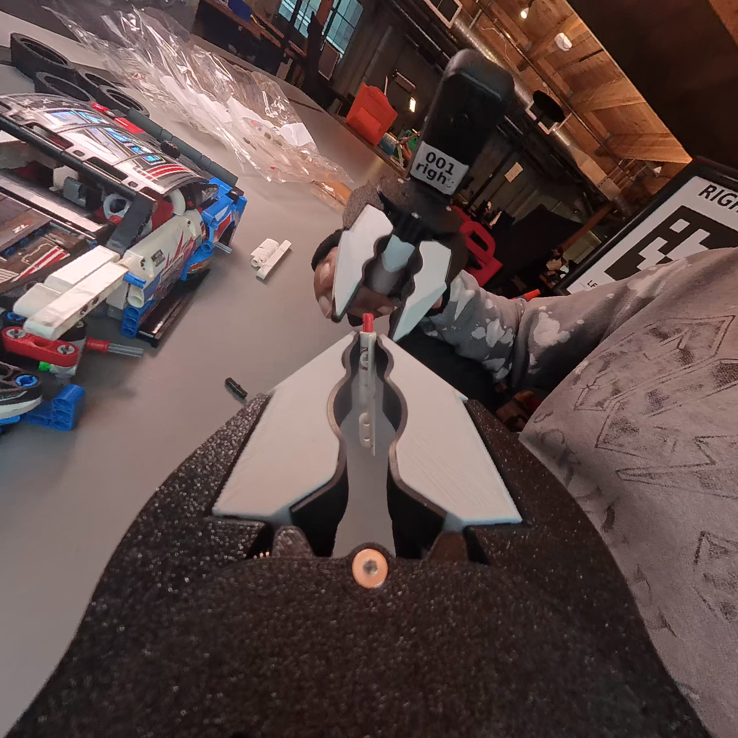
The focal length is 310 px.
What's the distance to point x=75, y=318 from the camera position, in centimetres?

12.4 centimetres

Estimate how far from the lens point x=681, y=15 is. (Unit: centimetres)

255.1 centimetres

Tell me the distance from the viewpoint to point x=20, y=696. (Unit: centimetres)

9.0 centimetres

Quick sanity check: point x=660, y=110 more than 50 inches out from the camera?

yes

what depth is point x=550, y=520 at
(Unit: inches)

2.5 inches

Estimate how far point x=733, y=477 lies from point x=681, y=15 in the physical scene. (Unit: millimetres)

4485 millimetres

